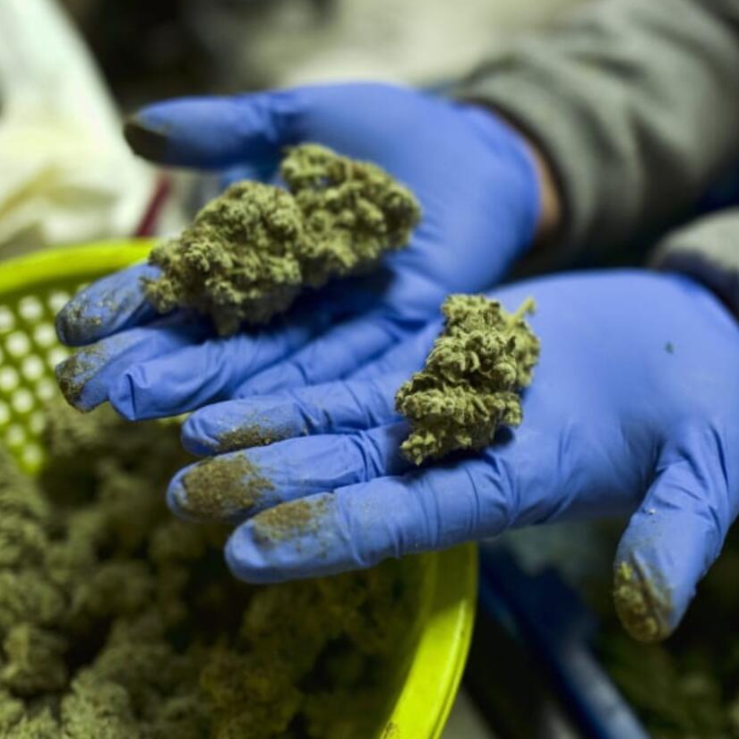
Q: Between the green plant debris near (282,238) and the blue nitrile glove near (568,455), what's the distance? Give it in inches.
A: Approximately 4.2 inches
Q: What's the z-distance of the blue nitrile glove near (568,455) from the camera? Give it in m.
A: Approximately 0.343 metres
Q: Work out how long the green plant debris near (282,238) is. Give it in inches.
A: Approximately 3.3 inches
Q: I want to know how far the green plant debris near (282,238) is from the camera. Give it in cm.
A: Approximately 33.9 centimetres
